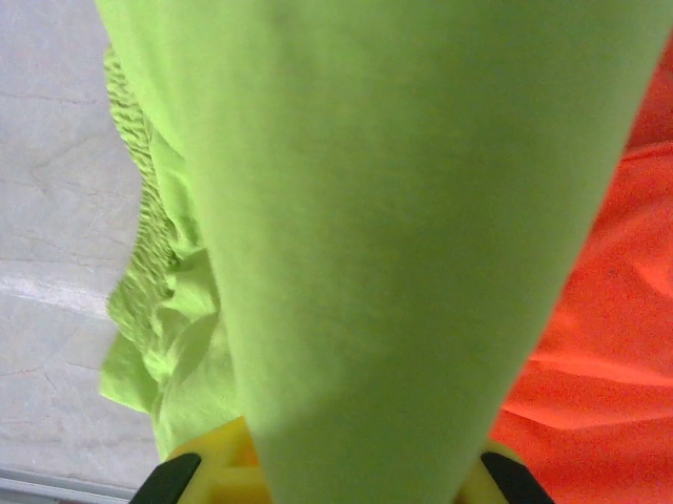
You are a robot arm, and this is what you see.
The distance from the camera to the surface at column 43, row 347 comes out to 27.6 cm.
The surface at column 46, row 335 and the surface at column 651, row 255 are 35.9 cm apart.
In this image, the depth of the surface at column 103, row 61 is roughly 23.6 cm.
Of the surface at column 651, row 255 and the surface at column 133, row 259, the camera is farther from the surface at column 133, row 259.
